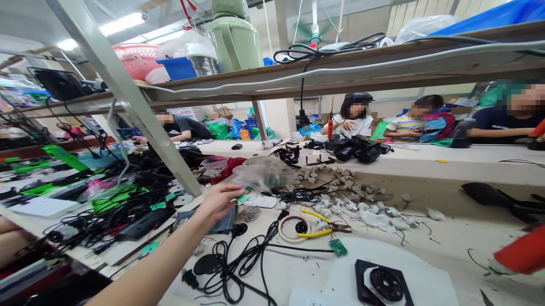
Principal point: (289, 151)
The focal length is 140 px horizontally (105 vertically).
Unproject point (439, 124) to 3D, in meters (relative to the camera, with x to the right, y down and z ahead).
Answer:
(1.867, -0.453, 1.679)

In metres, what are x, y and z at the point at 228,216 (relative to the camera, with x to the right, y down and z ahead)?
(-0.202, 0.286, 0.446)

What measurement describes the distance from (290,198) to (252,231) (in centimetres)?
17.8

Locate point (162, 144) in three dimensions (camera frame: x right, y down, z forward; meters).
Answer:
(-0.401, -0.029, 0.426)

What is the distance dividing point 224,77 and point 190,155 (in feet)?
3.035

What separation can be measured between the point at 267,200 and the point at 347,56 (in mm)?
560

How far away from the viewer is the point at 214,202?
0.999 feet

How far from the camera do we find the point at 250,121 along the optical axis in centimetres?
267.3

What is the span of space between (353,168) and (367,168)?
0.244 ft

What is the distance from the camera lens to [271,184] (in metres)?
0.562

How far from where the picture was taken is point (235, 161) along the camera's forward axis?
79.6 cm

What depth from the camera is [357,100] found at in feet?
3.627

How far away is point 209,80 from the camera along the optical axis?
0.297 m

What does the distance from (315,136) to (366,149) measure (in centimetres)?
97.3

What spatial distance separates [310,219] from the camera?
1.342 feet

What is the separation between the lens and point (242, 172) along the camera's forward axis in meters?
0.518

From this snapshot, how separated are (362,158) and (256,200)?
643mm

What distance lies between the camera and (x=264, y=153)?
102.6cm
